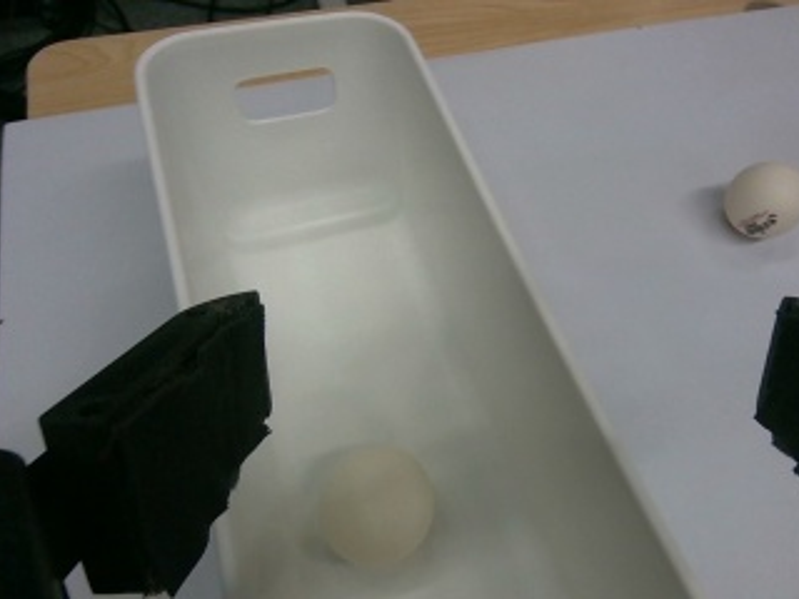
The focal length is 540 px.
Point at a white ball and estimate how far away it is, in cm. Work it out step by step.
Pixel: (767, 193)
Endpoints: (767, 163), (767, 235)
Size in pixels = 235 − 163 = 72 px
True size ≈ 3.7 cm
Distance = focal length × true size ÷ size in pixels = 540 × 3.7 ÷ 72 = 27.8 cm
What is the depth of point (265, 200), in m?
0.27
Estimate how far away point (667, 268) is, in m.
0.28
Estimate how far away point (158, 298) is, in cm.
24.6
